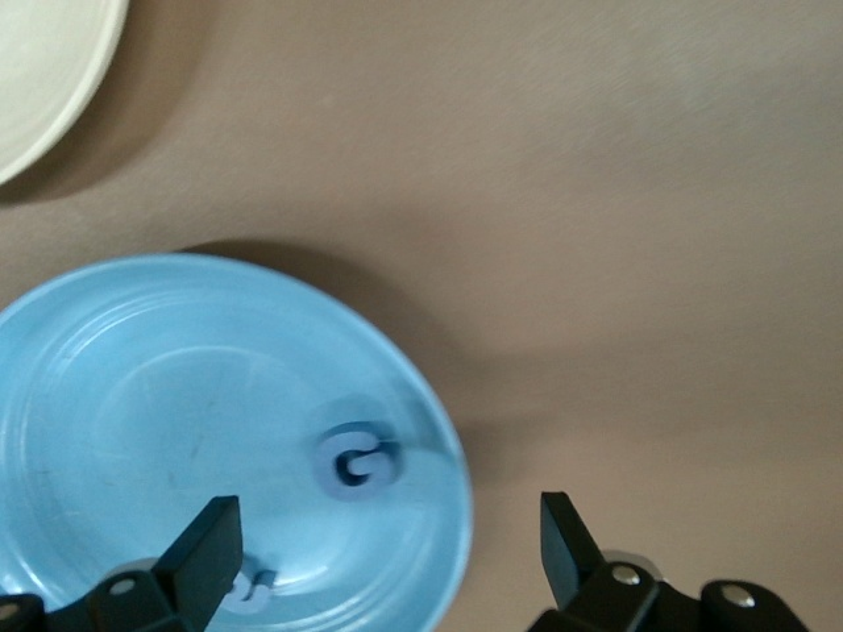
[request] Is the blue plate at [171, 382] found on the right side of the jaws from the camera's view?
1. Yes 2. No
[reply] 2.
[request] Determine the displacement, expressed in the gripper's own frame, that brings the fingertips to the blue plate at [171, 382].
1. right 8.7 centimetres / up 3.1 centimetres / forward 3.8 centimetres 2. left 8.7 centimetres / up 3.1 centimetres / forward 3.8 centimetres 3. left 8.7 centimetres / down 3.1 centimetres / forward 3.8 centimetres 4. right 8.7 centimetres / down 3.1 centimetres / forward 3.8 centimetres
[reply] 2.
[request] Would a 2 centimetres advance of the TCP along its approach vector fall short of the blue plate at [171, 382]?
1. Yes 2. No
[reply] 1.
